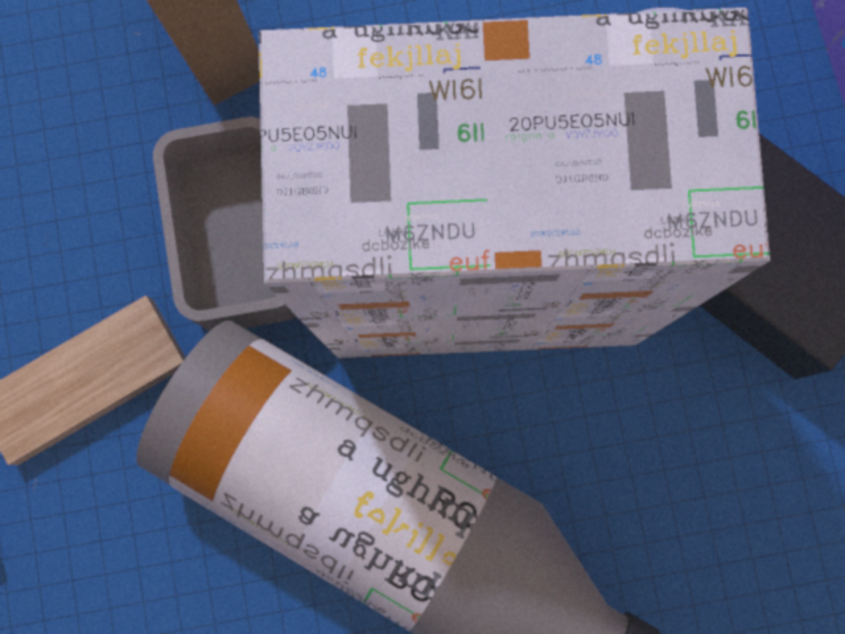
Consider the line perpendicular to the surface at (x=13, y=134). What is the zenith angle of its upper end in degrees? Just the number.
0
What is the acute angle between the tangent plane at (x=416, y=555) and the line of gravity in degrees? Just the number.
81
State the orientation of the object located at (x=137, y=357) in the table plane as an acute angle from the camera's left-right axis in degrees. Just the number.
31
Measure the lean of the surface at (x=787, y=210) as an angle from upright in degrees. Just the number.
90
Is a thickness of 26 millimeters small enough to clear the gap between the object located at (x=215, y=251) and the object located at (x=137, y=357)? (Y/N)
N
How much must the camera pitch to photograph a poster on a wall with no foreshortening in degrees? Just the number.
82
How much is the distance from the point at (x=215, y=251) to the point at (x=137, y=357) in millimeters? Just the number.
56
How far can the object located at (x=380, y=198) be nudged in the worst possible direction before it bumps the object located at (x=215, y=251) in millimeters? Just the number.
12
